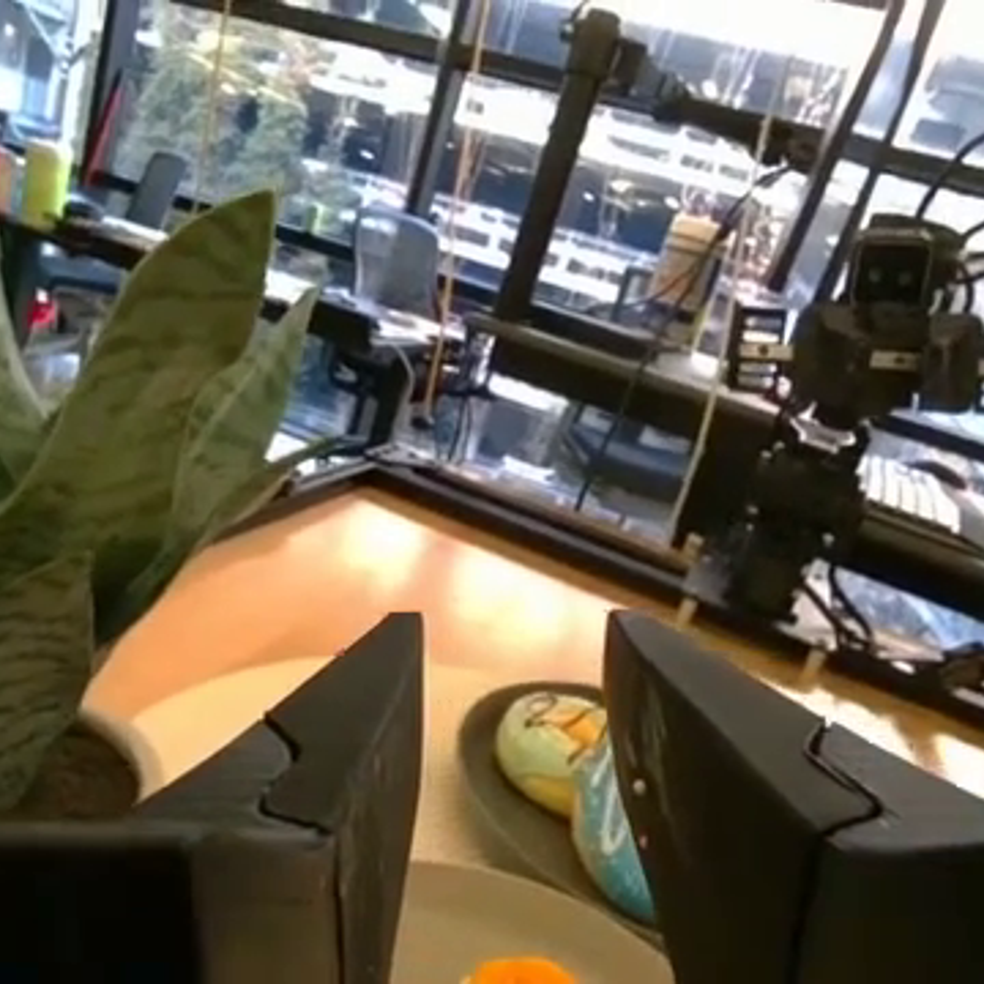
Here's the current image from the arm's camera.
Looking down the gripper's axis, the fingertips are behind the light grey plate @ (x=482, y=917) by 16.2 centimetres.
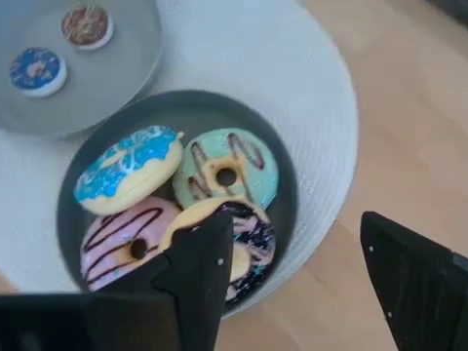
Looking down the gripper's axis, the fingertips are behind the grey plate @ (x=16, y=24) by 26.9 centimetres.
